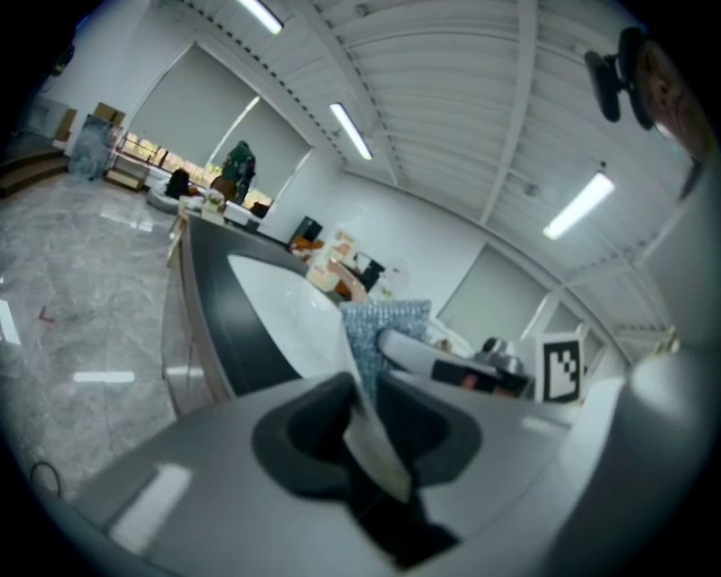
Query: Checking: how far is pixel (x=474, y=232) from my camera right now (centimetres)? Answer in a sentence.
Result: Seen from the camera, pixel (x=474, y=232) lies at a depth of 277.0 cm.
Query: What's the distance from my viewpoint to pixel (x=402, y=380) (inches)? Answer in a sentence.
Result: Relative to the camera, pixel (x=402, y=380) sits at a depth of 3.6 in.
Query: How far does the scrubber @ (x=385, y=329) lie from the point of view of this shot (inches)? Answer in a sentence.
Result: Measured from the camera, the scrubber @ (x=385, y=329) is 6.1 in away.
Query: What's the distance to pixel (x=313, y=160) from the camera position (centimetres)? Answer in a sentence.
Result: The camera is separated from pixel (x=313, y=160) by 333.6 cm.
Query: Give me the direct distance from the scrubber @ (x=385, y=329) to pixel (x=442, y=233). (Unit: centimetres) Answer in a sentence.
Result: The 3D distance between the scrubber @ (x=385, y=329) and pixel (x=442, y=233) comes to 337.3 cm.
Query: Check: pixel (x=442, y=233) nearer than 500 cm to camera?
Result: Yes
